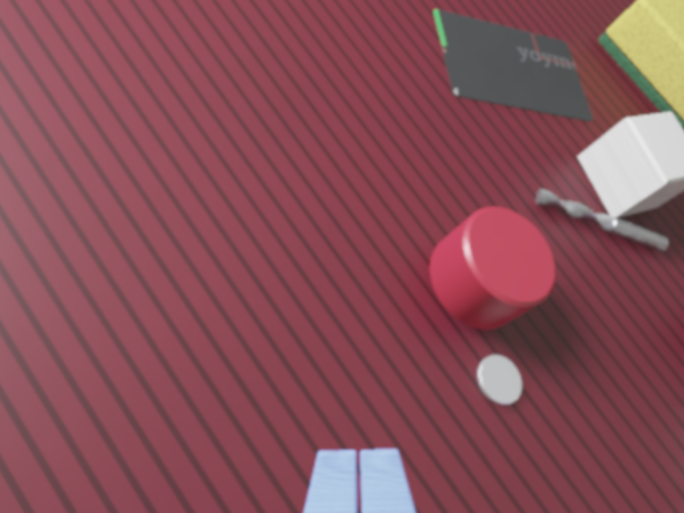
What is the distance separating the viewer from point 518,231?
25.5 cm

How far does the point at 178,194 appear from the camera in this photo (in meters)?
0.235

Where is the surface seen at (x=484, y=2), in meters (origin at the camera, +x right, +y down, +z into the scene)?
(0.076, -0.135, 0.357)

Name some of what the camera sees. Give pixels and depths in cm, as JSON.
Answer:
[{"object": "cylinder", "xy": [492, 268], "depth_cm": 24.2}, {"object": "cube", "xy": [643, 164], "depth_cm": 30.1}, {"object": "card", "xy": [510, 68], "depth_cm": 33.9}, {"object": "coin", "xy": [498, 380], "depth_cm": 25.3}]

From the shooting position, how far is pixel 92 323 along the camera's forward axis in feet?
0.675

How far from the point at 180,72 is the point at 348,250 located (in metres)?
0.092

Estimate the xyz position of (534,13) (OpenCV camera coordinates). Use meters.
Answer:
(0.106, -0.134, 0.371)

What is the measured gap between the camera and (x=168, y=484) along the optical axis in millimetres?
196

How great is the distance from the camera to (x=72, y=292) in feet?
0.680

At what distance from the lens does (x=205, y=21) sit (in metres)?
0.273

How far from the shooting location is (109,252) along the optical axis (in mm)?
217

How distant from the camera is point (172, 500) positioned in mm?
194
